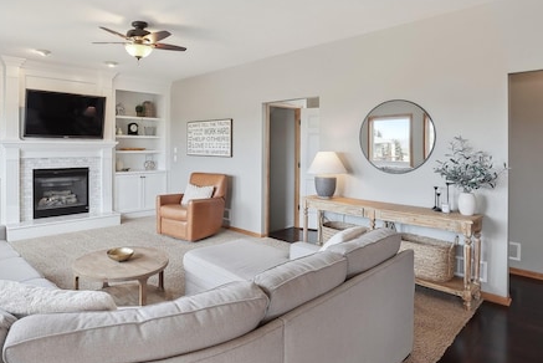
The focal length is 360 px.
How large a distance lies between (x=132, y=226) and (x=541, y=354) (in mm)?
4948

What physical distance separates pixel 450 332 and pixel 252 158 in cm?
324

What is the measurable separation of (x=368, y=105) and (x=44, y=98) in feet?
14.7

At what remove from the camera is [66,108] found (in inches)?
199

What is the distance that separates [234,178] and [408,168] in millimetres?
2650

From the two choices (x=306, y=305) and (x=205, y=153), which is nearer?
(x=306, y=305)

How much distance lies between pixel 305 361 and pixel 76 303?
887mm

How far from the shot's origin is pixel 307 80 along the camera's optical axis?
4592 millimetres

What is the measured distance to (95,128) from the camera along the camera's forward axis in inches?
215

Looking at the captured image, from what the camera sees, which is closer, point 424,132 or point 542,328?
point 542,328

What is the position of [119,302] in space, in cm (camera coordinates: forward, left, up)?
(294, 128, -101)

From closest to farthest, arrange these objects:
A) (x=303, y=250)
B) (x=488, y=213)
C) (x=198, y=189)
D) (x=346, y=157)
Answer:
1. (x=303, y=250)
2. (x=488, y=213)
3. (x=346, y=157)
4. (x=198, y=189)

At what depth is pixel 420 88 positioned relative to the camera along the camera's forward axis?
12.3 ft

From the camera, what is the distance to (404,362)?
7.88ft

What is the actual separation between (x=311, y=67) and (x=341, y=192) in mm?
1602

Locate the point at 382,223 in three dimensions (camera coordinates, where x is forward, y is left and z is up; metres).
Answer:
(3.99, -1.13, -0.42)

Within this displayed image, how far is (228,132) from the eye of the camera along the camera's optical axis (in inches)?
219

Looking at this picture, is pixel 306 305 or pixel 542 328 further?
pixel 542 328

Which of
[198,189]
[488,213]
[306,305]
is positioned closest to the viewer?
[306,305]

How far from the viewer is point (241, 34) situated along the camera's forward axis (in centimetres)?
386

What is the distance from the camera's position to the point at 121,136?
6099mm

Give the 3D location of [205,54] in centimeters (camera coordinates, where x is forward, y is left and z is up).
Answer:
(465, 91, 173)

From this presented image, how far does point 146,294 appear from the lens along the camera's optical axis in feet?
9.23
